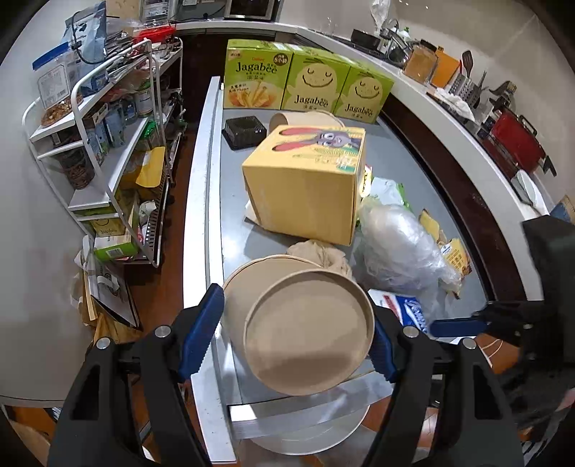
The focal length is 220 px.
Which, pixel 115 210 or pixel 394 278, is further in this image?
pixel 115 210

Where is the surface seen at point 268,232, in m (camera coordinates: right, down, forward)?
(-0.016, -0.002, 0.206)

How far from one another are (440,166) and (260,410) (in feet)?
1.327

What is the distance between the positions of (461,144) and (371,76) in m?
0.195

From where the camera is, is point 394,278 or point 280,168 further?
point 394,278

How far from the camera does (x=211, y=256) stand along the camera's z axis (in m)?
0.180

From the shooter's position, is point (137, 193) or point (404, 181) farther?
point (137, 193)

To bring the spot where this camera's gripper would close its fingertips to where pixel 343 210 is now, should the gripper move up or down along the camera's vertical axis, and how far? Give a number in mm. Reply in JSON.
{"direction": "up", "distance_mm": 52}

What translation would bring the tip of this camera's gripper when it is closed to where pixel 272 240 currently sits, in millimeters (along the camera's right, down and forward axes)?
(-12, -30, 72)

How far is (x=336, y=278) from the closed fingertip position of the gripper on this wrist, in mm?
51

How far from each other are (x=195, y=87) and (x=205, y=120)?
46.24 inches

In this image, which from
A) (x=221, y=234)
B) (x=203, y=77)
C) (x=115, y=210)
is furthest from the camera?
(x=203, y=77)

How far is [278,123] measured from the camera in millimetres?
247

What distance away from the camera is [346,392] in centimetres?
13.5

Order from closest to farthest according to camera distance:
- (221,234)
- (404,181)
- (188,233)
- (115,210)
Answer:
(188,233)
(221,234)
(404,181)
(115,210)

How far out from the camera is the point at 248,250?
7.56 inches

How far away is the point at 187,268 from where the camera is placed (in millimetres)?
154

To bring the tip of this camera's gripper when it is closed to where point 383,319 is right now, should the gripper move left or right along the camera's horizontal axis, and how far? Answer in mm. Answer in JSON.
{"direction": "right", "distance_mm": 42}

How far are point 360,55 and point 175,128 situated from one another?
42.01 inches

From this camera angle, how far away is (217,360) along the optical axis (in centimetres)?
13.5

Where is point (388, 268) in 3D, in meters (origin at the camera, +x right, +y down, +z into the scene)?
(0.089, 0.029, 0.175)

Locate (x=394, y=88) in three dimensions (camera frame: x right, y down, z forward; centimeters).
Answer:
(22.1, -29.7, 33.6)

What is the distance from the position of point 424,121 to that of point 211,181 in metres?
0.354

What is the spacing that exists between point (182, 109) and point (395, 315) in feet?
4.580

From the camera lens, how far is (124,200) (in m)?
0.587

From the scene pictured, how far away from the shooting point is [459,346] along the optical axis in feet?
0.195

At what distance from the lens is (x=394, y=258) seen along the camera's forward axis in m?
0.164
